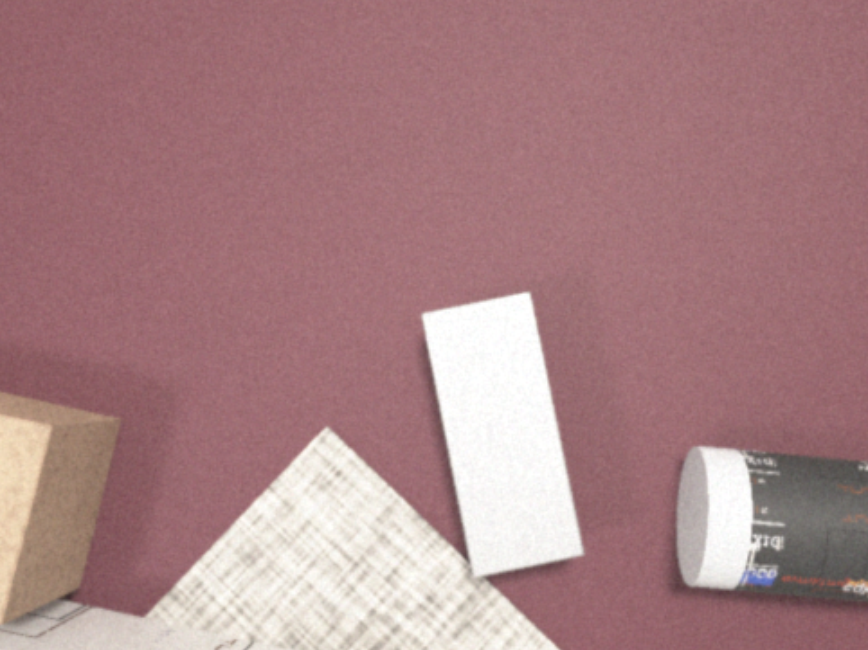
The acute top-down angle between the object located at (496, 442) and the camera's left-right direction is 79 deg.
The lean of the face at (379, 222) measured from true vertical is 90 deg.
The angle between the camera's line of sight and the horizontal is 84 deg.
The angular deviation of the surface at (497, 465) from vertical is 90 deg.
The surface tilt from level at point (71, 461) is 90 deg.
